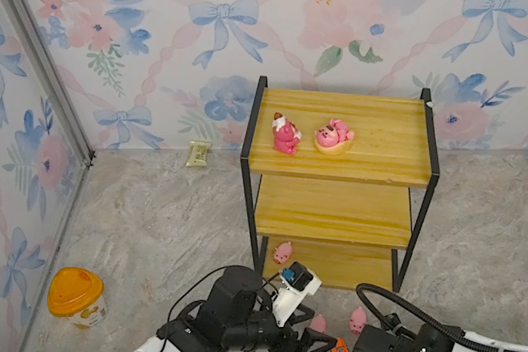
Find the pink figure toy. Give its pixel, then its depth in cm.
(286, 137), 71.7 cm
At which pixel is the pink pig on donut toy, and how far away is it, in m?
(332, 138), 0.728 m
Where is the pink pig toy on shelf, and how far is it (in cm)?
(281, 252), 100.2 cm
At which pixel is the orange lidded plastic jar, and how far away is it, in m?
(76, 294), 0.853 m
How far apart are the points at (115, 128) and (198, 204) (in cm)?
30.3
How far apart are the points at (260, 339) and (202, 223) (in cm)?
45.2
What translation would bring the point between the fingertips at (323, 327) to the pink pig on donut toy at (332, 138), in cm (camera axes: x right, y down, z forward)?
0.9, -30.3, -5.9
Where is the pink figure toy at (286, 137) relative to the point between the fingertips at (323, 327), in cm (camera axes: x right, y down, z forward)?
-6.0, -30.4, -6.9
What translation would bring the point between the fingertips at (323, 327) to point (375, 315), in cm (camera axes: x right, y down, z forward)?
8.3, -2.3, -1.9
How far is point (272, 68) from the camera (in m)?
1.071
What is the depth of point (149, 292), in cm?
98.3
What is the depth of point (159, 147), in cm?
125.6
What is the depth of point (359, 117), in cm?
80.7
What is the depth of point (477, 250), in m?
1.045
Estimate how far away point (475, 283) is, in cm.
99.4
